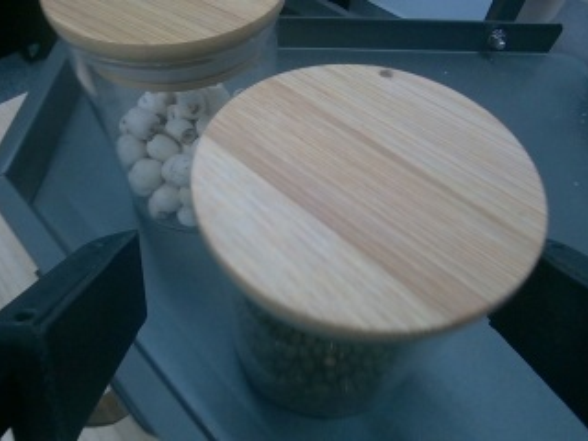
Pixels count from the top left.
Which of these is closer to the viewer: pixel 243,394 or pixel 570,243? Pixel 243,394
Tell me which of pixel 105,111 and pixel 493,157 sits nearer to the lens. Pixel 493,157
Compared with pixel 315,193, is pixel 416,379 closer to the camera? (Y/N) N
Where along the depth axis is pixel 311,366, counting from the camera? 0.093 m
